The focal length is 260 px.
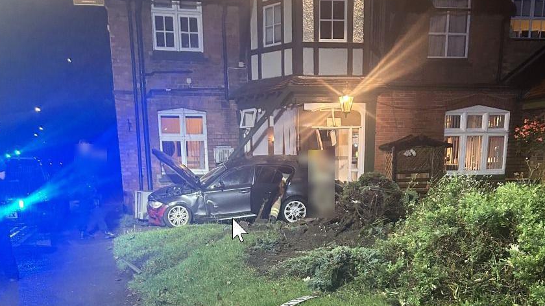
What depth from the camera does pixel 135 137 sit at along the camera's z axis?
7361mm

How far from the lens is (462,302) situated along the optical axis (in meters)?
2.64

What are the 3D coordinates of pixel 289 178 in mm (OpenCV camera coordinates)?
(390, 574, 5874)

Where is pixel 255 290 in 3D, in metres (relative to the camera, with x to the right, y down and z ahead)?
(-0.20, 1.70, 3.26)

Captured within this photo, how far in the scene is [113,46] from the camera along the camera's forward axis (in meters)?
7.05

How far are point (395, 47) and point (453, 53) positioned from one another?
1.72m

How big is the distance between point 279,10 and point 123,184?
635 cm

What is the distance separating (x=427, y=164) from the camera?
666cm

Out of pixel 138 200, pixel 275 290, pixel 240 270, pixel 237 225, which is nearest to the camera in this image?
pixel 275 290

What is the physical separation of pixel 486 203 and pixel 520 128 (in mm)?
6419

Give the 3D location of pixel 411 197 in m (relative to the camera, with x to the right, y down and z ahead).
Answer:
(2.76, 0.88, 5.17)

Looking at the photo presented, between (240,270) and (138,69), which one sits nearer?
(240,270)

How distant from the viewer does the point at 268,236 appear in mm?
4899

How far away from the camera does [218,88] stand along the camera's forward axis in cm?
760

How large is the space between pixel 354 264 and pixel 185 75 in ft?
21.3

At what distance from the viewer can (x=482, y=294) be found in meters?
2.61

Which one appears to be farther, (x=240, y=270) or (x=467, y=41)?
(x=467, y=41)

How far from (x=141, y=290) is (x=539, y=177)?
7882mm

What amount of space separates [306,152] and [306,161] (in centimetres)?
30

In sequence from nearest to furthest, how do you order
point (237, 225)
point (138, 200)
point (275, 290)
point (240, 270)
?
point (275, 290)
point (240, 270)
point (237, 225)
point (138, 200)

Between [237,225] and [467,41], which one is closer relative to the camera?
[237,225]

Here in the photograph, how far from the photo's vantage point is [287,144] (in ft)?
22.7

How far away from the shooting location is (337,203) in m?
5.26
